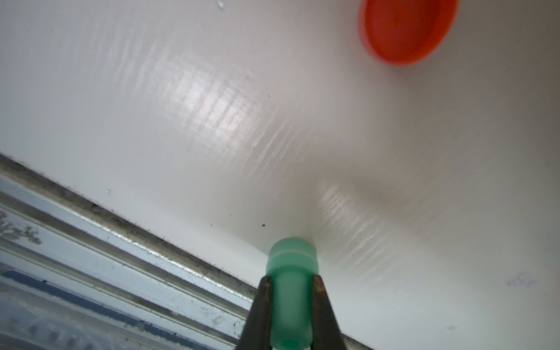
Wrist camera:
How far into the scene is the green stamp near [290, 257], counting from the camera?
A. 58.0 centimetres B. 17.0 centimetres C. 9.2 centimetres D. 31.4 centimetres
C
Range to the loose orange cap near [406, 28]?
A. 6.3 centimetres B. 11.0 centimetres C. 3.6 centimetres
A
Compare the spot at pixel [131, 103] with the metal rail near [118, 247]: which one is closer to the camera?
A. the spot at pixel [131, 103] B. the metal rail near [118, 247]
A
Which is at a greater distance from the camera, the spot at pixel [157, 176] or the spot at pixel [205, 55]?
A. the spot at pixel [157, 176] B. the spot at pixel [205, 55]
A
